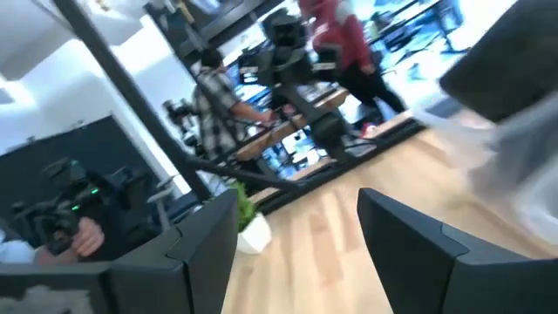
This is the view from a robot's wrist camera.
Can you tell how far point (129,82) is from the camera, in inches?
Roughly 26.9 in
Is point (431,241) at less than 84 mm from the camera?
Yes
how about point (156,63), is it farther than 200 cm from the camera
Yes
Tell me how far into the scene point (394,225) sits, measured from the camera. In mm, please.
Roughly 79 mm
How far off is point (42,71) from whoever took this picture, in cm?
Roughly 344.5 cm
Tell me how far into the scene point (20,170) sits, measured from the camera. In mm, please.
Roughly 2438 mm
